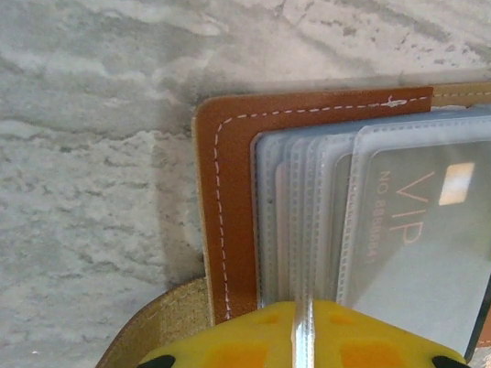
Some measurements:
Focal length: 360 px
how should u move the fingers to reach the card holder seen at (230, 204) (side, height, depth)
Answer in m.

0.015m to the left, 0.036m up, 0.003m back

